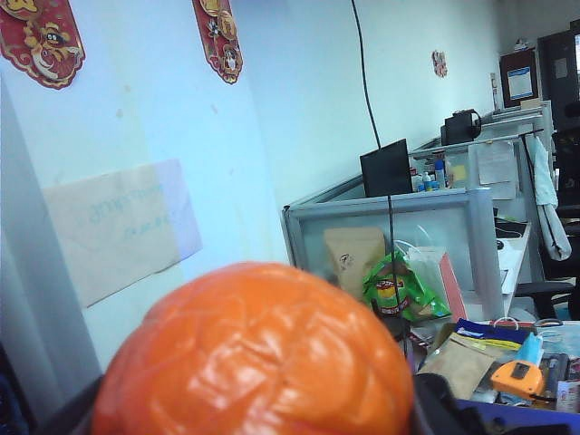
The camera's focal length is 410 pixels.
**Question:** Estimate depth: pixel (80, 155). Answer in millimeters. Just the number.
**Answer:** 722

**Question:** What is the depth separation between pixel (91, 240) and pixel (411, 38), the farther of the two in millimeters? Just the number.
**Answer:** 2054

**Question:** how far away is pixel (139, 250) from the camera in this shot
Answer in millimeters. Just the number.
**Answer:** 801

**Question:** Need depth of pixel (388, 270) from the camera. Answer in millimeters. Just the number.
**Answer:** 1059

